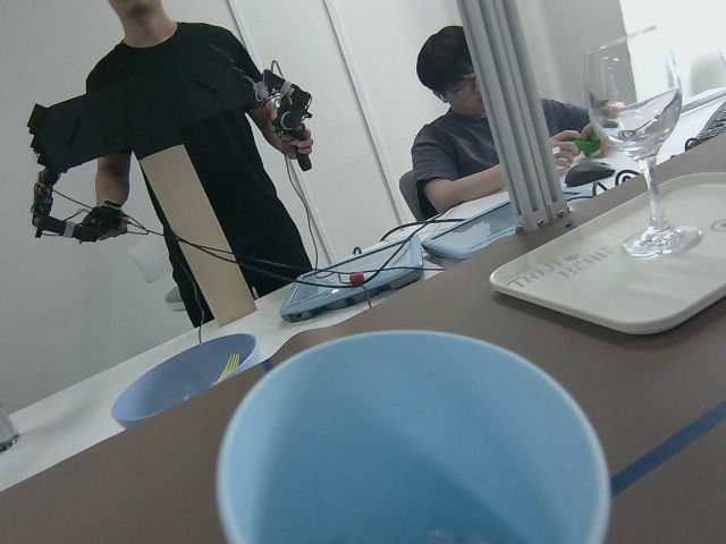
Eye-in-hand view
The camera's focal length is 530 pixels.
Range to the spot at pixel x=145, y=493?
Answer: Approximately 43.6 cm
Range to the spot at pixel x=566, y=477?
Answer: Approximately 15.2 cm
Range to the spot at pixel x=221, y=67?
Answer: Approximately 109.4 cm
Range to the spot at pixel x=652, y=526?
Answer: Approximately 24.5 cm
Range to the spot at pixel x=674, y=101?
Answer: Approximately 45.5 cm
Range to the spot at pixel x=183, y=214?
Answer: Approximately 111.6 cm
